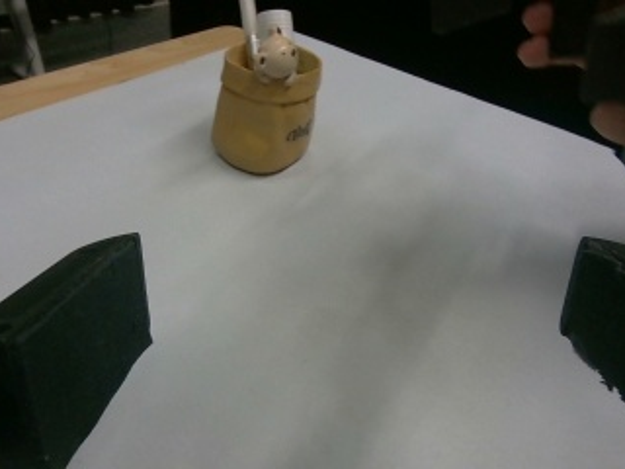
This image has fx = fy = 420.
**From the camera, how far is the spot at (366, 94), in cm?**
48 cm

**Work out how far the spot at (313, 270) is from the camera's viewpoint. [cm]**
26 cm

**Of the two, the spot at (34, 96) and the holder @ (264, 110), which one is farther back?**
the spot at (34, 96)

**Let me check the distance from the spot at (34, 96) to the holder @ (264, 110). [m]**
0.26 m

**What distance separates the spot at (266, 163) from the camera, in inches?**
13 in

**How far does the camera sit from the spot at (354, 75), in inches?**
20 in

